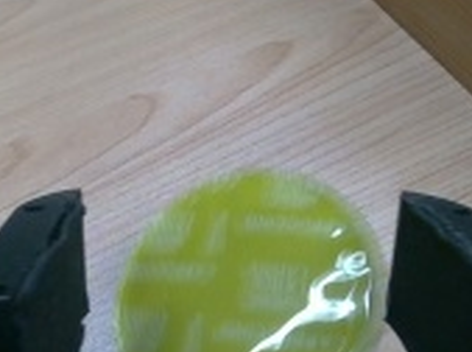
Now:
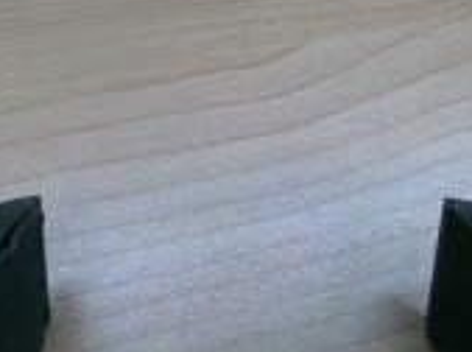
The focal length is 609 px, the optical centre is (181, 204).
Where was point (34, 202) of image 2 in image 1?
on the gripper
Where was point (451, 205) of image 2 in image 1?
on the gripper
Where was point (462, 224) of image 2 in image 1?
on the gripper
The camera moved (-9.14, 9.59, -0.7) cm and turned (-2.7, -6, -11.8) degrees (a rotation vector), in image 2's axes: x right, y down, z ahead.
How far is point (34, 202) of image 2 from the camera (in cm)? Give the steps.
Same point in image 1: it moves with the camera, so can't triangulate
Estimated depth: about 9.0 cm
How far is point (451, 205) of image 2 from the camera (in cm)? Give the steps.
Same point in image 1: it moves with the camera, so can't triangulate
Estimated depth: about 8.2 cm
